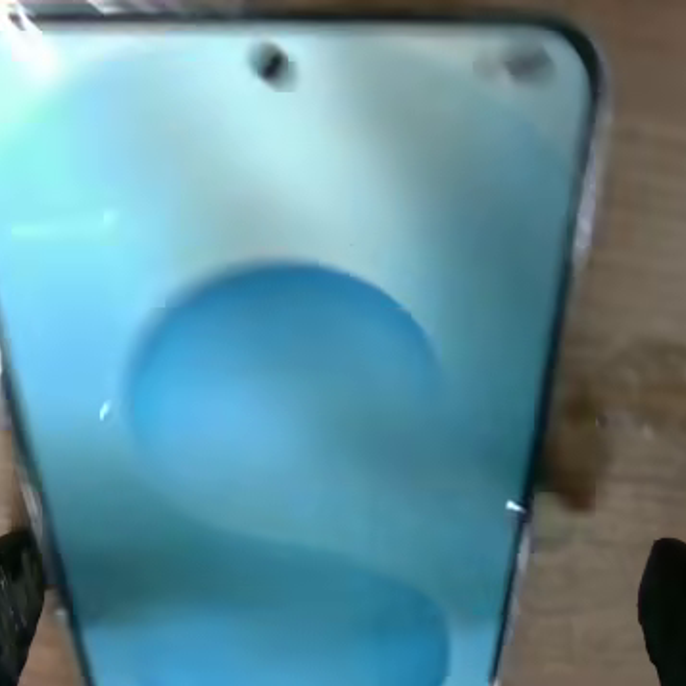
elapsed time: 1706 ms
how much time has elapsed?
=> 1706 ms
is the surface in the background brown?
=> yes, the surface is brown.
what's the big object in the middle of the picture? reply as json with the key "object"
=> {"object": "phone"}
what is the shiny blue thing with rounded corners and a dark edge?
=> a smartphone
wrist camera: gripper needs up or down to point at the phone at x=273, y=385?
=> up
